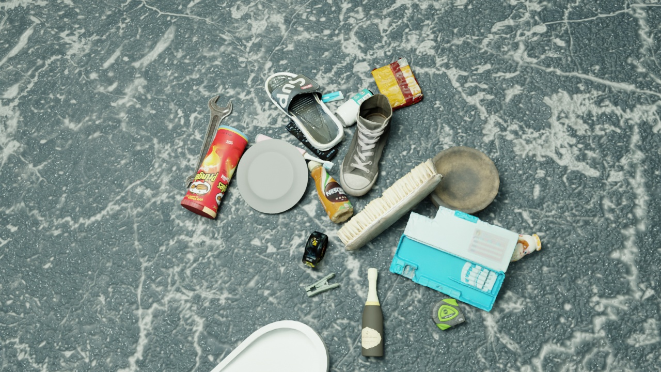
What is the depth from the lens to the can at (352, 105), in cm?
118.0
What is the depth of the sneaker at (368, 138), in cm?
110.2
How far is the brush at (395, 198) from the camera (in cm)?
103.8
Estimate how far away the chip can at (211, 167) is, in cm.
114.5
